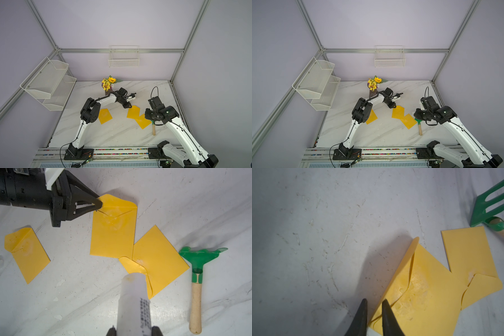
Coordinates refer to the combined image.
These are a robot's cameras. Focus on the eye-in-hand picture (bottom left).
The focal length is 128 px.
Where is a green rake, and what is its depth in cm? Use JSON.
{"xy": [197, 260], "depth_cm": 25.2}
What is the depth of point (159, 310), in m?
0.281
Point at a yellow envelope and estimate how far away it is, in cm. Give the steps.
Pixel: (160, 256)
Opposite edges: (136, 242), (170, 283)
Size in pixels = sqrt((170 - 136)^2 + (283 - 242)^2) = 53 px
Physical size: about 11.0 cm
Distance = focal length * physical size / size in pixels = 128 * 11.0 / 53 = 26.6 cm
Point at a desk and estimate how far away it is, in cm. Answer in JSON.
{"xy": [248, 209], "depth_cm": 23.0}
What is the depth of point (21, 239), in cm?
37.8
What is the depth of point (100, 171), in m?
0.303
